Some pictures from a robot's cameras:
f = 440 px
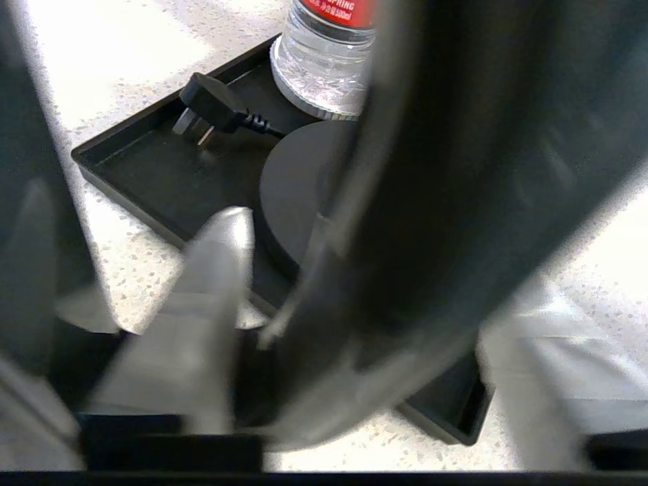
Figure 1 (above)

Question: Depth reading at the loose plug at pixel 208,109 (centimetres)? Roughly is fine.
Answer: I'd estimate 25 cm.

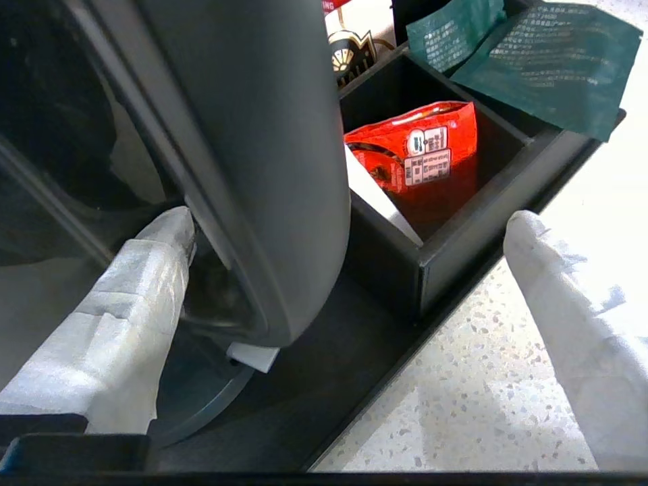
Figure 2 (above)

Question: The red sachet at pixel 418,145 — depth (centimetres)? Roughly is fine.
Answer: Looks like 21 cm.

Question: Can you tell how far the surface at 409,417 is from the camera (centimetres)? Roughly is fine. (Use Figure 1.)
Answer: Looks like 21 cm.

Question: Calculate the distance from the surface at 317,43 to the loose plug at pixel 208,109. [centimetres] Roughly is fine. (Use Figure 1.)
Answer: I get 8 cm.

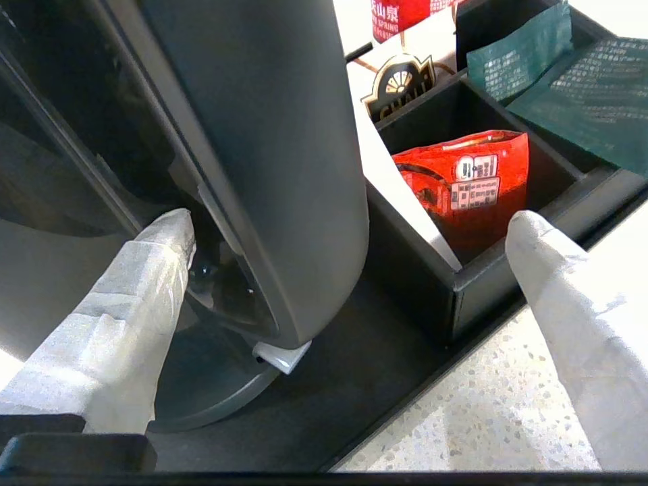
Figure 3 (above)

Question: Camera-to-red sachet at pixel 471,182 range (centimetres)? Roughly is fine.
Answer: Somewhere near 21 cm.

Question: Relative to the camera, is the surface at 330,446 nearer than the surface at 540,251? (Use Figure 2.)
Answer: no

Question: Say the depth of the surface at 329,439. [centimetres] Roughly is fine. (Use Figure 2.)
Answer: 20 cm.

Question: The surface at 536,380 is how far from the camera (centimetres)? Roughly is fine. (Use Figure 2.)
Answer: The depth is 20 cm.

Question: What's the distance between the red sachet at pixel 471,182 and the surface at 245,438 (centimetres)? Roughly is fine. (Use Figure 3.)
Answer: Just about 16 cm.

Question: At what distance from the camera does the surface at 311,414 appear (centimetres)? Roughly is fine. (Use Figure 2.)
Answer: Looks like 20 cm.

